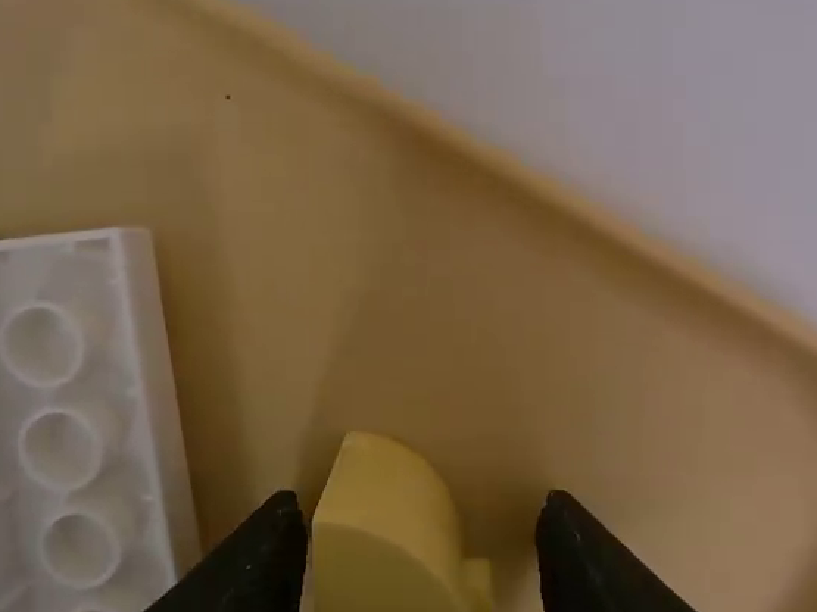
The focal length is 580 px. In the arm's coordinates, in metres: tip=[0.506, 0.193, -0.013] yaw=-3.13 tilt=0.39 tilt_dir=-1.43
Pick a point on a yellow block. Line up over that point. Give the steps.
Yellow block: at (392, 546)
Going straight down, the gripper lands at: (418, 524)
Offset right in the picture ≈ -0.002 m
Offset up in the picture ≈ 0.007 m, ignoring height (the point only appears below the landing spot because of the viewpoint)
Picture right, in the arm's axes = (cos(yaw), sin(yaw)) = (cos(-3.13), sin(-3.13)) = (-1.000, -0.012)
Picture up, in the arm's axes = (-sin(yaw), cos(yaw)) = (0.012, -1.000)
Move = offset right * picture right + offset up * picture up = -0.002 * (-1.000, -0.012) + 0.007 * (0.012, -1.000) = (0.002, -0.007) m
Goal = tip + move = (0.506, 0.193) + (0.002, -0.007) = (0.508, 0.186) m
Distance to move = sqrt(0.002^2 + (-0.007)^2) = 0.007 m
Lined up before the move (within 0.02 m)? 0.007 < 0.02, so yes
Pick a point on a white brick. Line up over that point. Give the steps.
White brick: at (153, 399)
Going straight down, the gripper lands at: (418, 524)
Offset right in the picture ≈ -0.038 m
Offset up in the picture ≈ 0.023 m
Picture right, in the arm's axes = (cos(yaw), sin(yaw)) = (cos(-3.13), sin(-3.13)) = (-1.000, -0.012)
Picture up, in the arm's axes = (-sin(yaw), cos(yaw)) = (0.012, -1.000)
Move = offset right * picture right + offset up * picture up = -0.038 * (-1.000, -0.012) + 0.023 * (0.012, -1.000) = (0.038, -0.023) m
Goal = tip + move = (0.506, 0.193) + (0.038, -0.023) = (0.544, 0.170) m
Distance to move = sqrt(0.038^2 + (-0.023)^2) = 0.044 m
Lined up before the move (within 0.02 m)? 0.044 >= 0.02, so no
